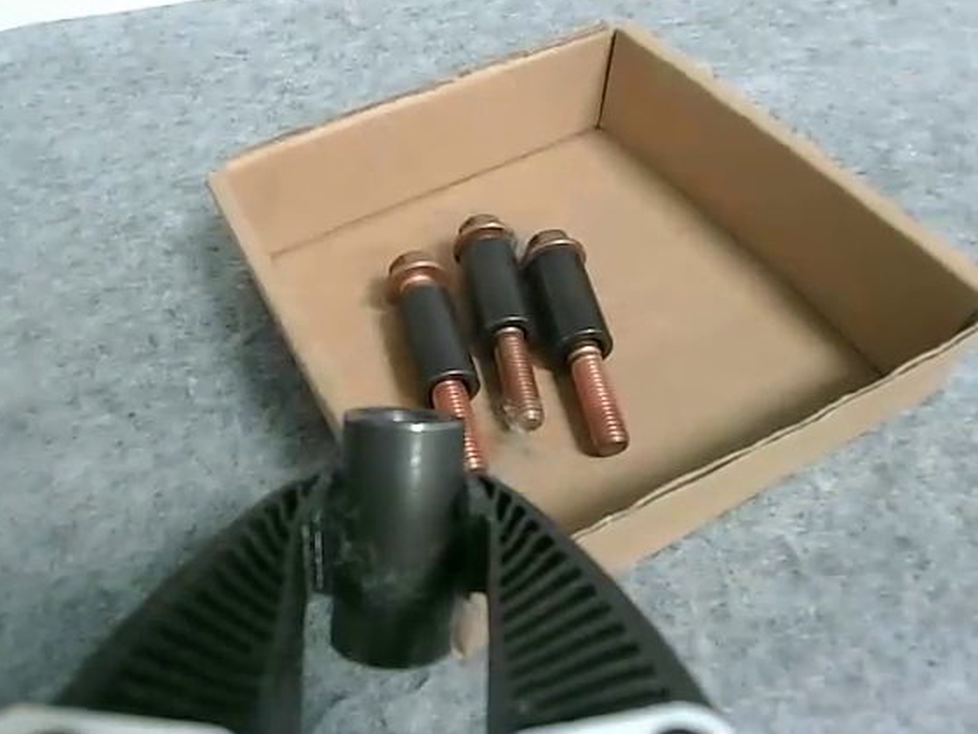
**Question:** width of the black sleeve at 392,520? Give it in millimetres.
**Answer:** 21 mm

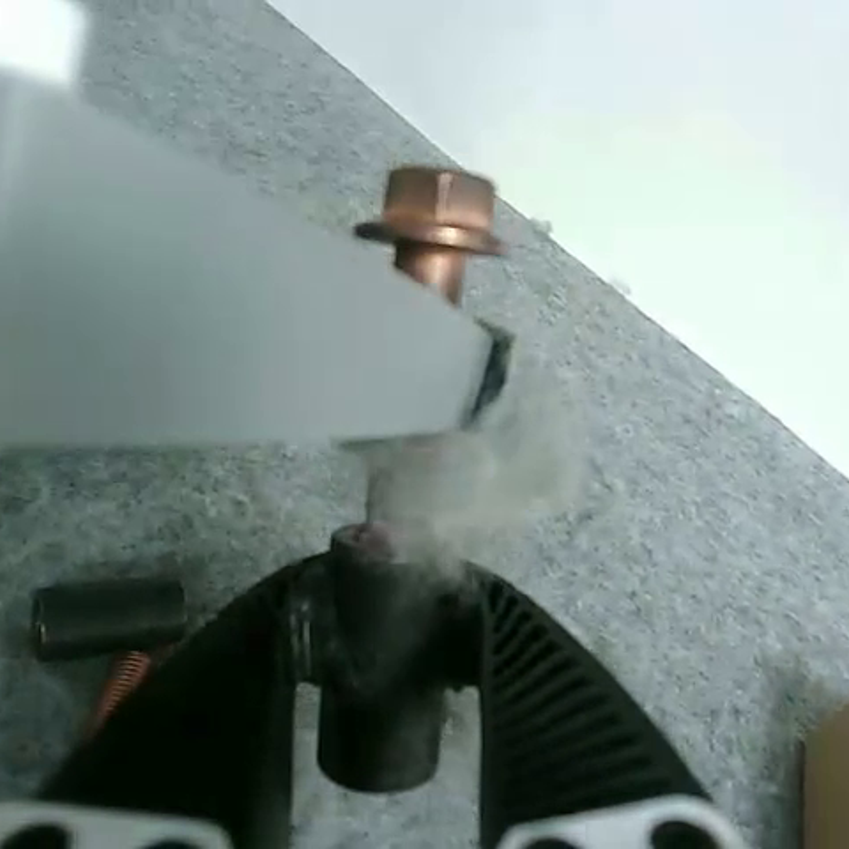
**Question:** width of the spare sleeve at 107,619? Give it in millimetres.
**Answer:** 18 mm

